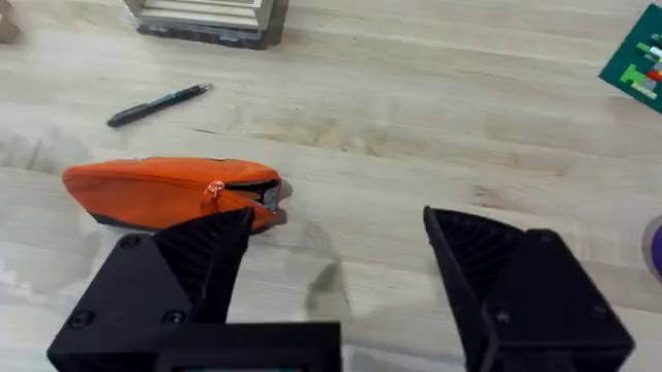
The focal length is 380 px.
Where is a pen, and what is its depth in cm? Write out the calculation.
Position in the image: (160, 103)
Edge pixels: (107, 124), (211, 84)
Size in the image = √((211 − 107)² + (124 − 84)²) = 111 px
Physical size ≈ 14.4 cm
Distance = focal length × physical size ÷ size in the image = 380 × 14.4 ÷ 111 = 49.3 cm
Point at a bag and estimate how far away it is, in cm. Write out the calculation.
Position in the image: (170, 186)
Edge pixels: (69, 193), (279, 195)
Size in the image = √((279 − 69)² + (195 − 193)²) = 210 px
Physical size ≈ 22.9 cm
Distance = focal length × physical size ÷ size in the image = 380 × 22.9 ÷ 210 = 41.4 cm
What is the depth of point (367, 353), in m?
0.41
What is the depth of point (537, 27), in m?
0.54
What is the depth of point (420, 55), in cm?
53.2
